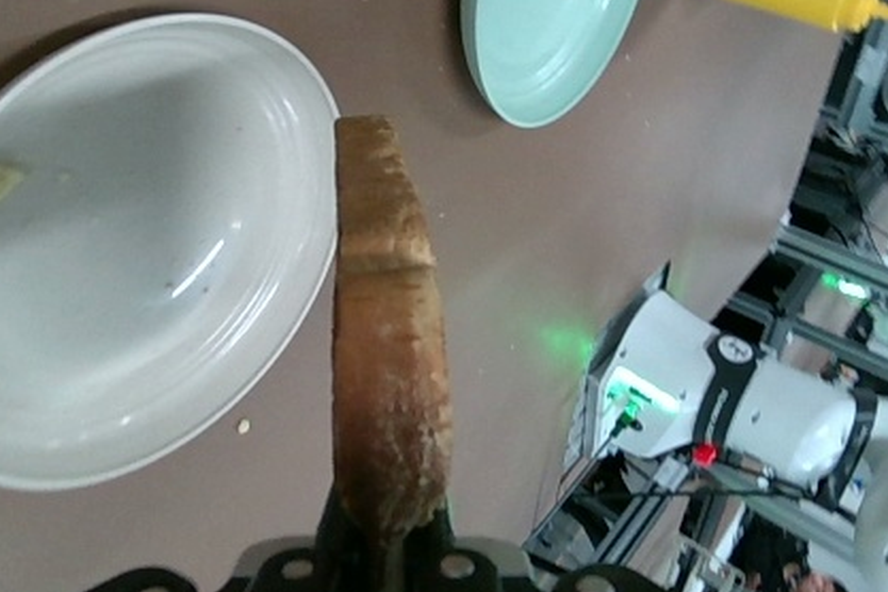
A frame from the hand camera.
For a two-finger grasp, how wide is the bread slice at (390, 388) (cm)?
Approx. 1.7 centimeters.
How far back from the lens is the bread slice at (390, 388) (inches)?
Approx. 4.9 inches.
